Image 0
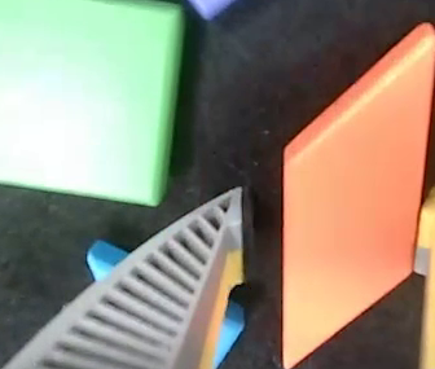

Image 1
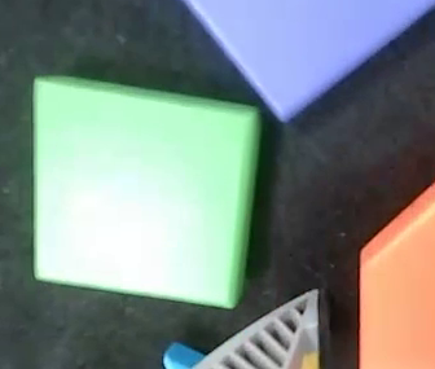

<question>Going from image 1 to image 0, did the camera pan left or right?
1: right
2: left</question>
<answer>1</answer>
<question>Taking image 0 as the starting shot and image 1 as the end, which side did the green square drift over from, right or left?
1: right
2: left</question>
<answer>2</answer>
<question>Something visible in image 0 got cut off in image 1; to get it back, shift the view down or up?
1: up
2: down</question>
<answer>2</answer>
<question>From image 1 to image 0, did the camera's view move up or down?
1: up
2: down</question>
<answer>2</answer>
